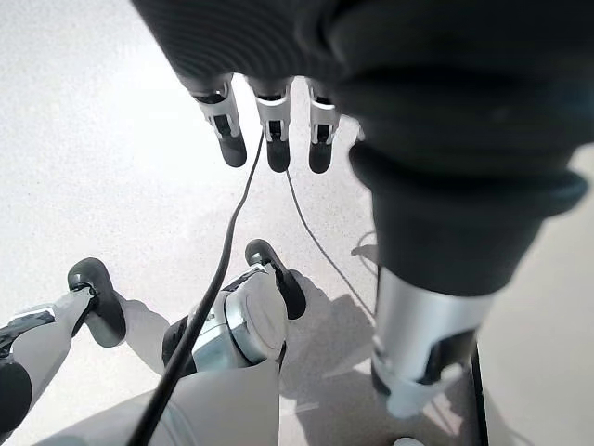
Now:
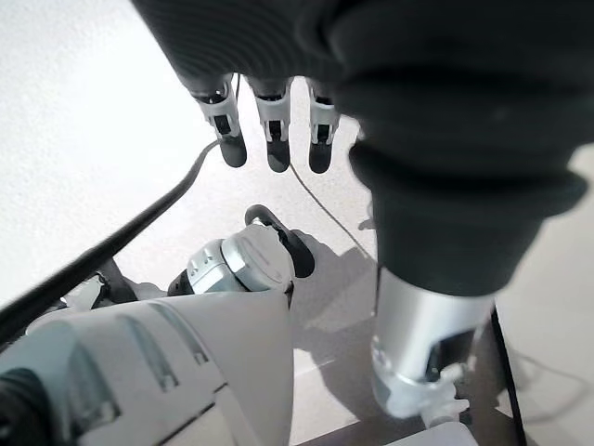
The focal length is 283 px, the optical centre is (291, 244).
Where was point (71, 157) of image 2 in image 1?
[87, 167]
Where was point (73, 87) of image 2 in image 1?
[103, 104]
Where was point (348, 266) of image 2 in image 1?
[340, 313]
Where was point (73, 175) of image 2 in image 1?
[86, 184]
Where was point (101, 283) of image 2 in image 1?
[91, 296]
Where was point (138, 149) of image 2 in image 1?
[154, 170]
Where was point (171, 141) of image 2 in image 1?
[186, 168]
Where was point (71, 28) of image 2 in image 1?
[112, 50]
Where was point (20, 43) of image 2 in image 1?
[60, 55]
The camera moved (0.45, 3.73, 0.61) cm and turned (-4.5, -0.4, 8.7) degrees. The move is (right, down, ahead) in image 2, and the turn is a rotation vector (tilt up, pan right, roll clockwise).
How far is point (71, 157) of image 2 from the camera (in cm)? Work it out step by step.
Same point in image 1: (87, 167)
Lens distortion: too large to triangulate
Estimated depth ≈ 61.3 cm
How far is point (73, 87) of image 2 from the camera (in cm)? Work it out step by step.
Same point in image 1: (103, 104)
Lens distortion: too large to triangulate
Estimated depth ≈ 59.3 cm
